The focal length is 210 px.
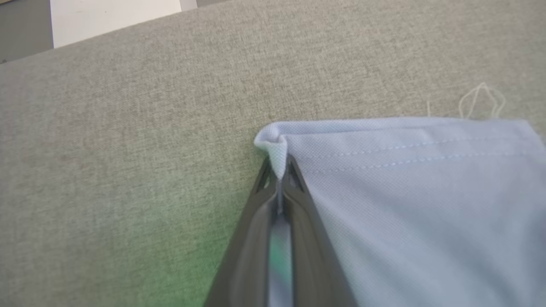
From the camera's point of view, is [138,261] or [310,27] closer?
[138,261]

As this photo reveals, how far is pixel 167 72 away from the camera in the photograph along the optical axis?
0.102 meters

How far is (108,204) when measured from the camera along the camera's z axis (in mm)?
89

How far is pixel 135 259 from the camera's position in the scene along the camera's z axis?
0.086 meters

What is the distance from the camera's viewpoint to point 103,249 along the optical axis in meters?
0.084

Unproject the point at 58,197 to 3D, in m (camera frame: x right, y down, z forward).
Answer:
(-0.095, 0.023, 0.087)

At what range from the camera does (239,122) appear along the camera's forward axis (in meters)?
0.099

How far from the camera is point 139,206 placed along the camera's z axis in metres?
0.089

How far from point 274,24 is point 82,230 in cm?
13.2

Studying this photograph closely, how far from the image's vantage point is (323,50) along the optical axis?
10.7cm

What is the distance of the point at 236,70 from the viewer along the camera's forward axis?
104 mm

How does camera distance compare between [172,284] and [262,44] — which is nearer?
[172,284]

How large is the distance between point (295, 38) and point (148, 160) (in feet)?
0.311

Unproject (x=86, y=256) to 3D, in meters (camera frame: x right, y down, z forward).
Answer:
(-0.079, 0.047, 0.083)

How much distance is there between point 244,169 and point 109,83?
3.16 inches

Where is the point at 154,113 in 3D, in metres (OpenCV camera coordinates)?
(-0.056, -0.016, 0.098)

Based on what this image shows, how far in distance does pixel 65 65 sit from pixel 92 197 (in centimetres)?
7.1

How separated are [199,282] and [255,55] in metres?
0.107

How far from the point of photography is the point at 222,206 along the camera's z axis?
9.0cm
